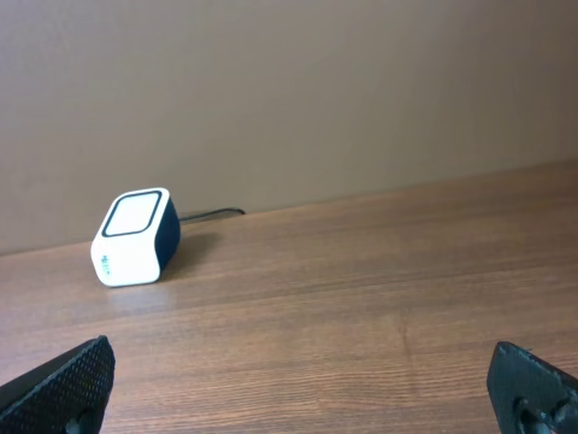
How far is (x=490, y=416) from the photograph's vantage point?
0.846 feet

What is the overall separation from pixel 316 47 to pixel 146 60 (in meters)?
0.237

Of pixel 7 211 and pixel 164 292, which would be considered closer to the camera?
pixel 164 292

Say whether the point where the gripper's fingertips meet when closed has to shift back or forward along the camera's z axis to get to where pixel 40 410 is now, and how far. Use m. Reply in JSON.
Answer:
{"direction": "back", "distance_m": 0.024}

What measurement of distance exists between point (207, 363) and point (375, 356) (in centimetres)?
15.1

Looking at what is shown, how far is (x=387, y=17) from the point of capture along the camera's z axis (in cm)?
50.9

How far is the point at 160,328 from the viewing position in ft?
1.381

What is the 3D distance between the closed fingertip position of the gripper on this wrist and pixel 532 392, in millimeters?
50

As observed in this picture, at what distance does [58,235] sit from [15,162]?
13.8cm

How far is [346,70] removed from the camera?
54.3cm

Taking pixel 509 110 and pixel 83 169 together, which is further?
pixel 83 169

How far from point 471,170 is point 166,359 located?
0.507m

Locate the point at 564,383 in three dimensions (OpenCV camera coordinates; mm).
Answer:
(50, 30, 69)

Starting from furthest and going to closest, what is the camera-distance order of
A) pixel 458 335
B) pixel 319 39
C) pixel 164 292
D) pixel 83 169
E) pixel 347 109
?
pixel 83 169 > pixel 347 109 > pixel 319 39 > pixel 164 292 > pixel 458 335

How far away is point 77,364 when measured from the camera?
81 millimetres

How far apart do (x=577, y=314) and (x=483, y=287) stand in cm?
7.8

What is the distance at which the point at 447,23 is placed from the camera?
50.9cm

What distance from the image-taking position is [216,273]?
0.501 metres

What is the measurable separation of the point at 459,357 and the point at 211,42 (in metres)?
0.483

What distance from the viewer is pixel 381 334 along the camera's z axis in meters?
0.346

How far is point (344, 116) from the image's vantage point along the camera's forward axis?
0.573 meters

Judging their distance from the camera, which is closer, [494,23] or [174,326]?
[174,326]

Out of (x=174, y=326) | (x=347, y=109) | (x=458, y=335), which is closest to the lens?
(x=458, y=335)

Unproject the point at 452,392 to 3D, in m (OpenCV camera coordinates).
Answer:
(0.119, 0.128, 0.280)

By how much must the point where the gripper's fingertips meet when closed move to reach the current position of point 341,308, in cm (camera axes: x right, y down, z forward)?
(5.0, 5.6, 29.5)

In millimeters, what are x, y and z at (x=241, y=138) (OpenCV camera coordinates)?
(-71, -120, 595)

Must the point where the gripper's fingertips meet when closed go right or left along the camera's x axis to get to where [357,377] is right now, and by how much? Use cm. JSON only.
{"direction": "right", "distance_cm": 5.2}
